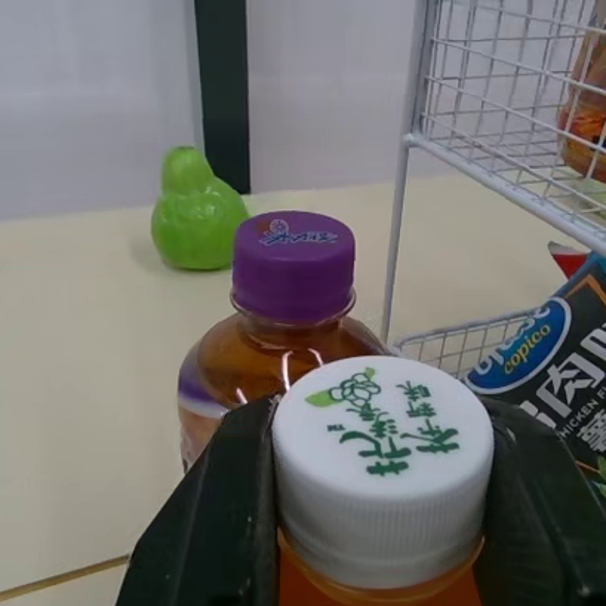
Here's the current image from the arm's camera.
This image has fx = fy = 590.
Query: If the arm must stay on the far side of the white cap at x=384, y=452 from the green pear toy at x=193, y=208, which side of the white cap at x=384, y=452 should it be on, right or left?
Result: right
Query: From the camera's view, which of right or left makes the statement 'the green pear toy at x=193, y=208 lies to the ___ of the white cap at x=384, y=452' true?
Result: left
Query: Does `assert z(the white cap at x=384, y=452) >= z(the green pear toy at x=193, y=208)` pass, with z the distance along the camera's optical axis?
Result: no
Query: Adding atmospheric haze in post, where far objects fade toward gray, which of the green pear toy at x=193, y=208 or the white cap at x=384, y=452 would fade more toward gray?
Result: the green pear toy
